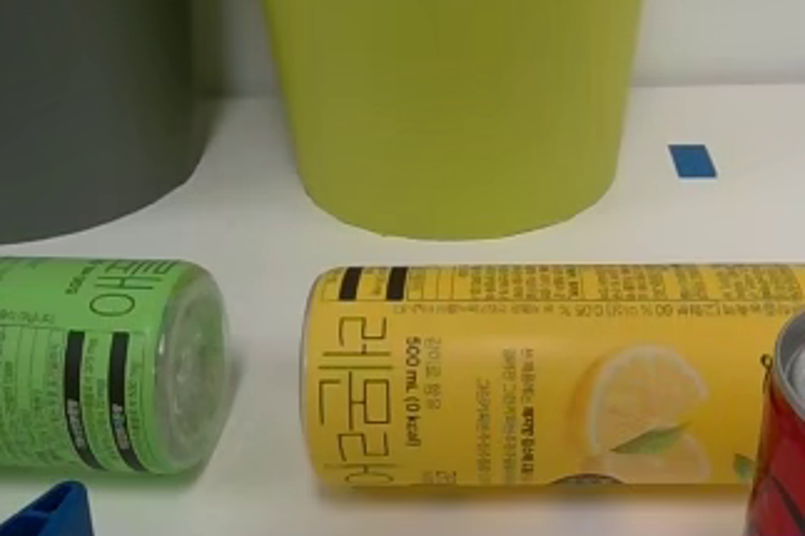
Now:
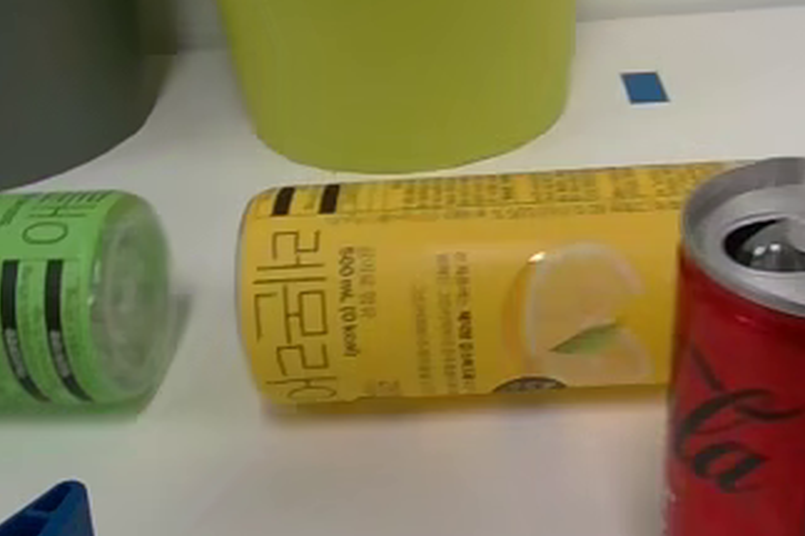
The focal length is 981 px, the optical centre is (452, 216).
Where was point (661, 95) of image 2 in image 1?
[709, 170]
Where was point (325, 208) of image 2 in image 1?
[392, 294]
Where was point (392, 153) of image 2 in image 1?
[443, 220]
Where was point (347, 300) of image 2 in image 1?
[412, 390]
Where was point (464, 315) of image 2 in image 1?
[528, 411]
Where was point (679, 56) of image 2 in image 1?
[727, 128]
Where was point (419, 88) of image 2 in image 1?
[474, 158]
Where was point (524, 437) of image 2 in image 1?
[578, 532]
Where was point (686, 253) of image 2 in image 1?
[777, 388]
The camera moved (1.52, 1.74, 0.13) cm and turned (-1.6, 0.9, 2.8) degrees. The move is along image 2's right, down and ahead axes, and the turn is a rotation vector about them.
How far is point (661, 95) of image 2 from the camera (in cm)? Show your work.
Same point in image 1: (709, 170)
Lens distortion: small
Corrected for the turn = (709, 170) rotated by (1.6, -0.9, -2.8) degrees = (690, 131)
Shift in y = 131 − 95 = 36 px
Pixels from centre = 131 − 216 = -85 px
Depth = (focal length × move down − pixels from centre × move ahead) ÷ shift = (981 × 1.74 − (-85) × 0.13) ÷ 36 = (1706.94 − (-11.05)) ÷ 36 = 1717.99 ÷ 36 = 47.7 cm
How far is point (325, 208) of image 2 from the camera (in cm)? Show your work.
Same point in image 1: (392, 294)
Lens distortion: small
Corrected for the turn = (392, 294) rotated by (1.6, -0.9, -2.8) degrees = (380, 270)
Shift in y = 270 − 208 = 62 px
Pixels from centre = 270 − 216 = 54 px
Depth = (focal length × move down − pixels from centre × move ahead) ÷ shift = (981 × 1.74 − 54 × 0.13) ÷ 62 = (1706.94 − 7.02) ÷ 62 = 1699.92 ÷ 62 = 27.4 cm
